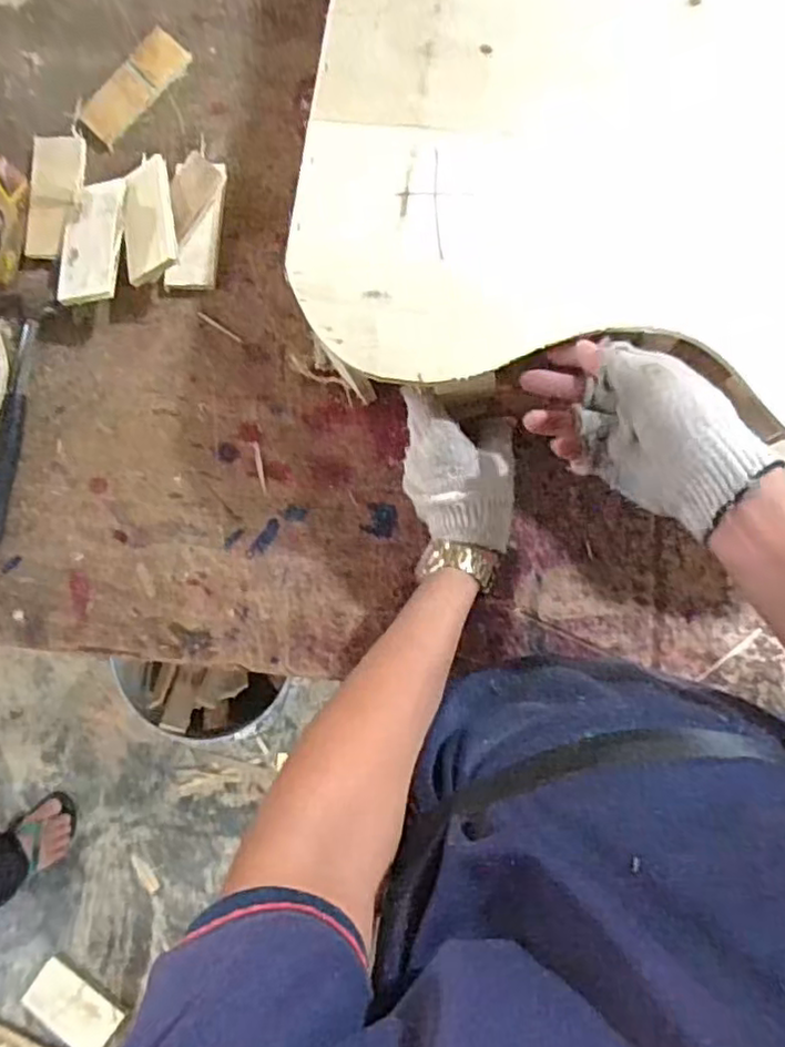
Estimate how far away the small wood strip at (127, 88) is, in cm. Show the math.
Opposite edges: (178, 41), (91, 136)
Actual size ≈ 11.9 cm
Apparent size = √((178 - 91)² + (136 - 41)²) = 129 px
Focal length ≈ 710 px
Depth = focal length × actual size / apparent size = 710 × 11.9 / 129 = 65.5 cm
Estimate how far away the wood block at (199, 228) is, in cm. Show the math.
Opposite edges: (200, 150), (184, 291)
Actual size ≈ 12.4 cm
Apparent size = √((200 - 184)² + (291 - 150)²) = 142 px
Depth = focal length × actual size / apparent size = 710 × 12.4 / 142 = 62.0 cm
